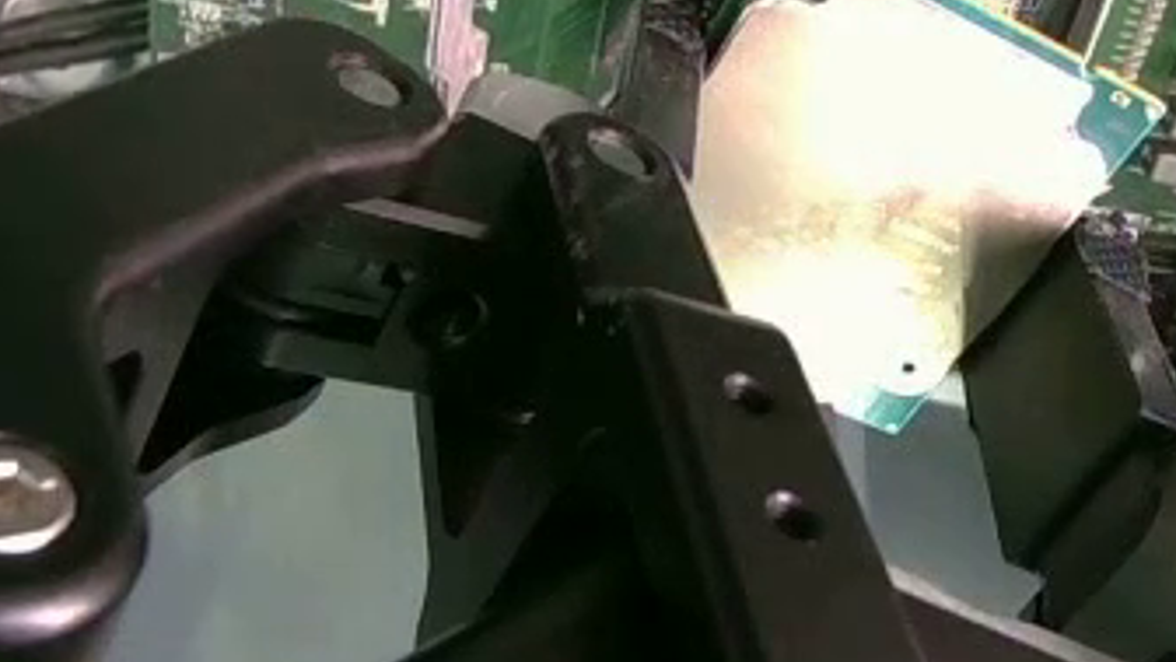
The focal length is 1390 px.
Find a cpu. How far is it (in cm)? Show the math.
Pixel: (897, 173)
Edge pixels: (701, 97), (1030, 270)
Apparent size = sqrt((1030 - 701)^2 + (270 - 97)^2) = 372 px
Physical size: about 4.0 cm
Distance from the camera = focal length * physical size / apparent size = 1390 * 4.0 / 372 = 14.9 cm
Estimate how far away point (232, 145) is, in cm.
9.3
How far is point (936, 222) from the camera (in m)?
0.15
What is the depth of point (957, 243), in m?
0.15
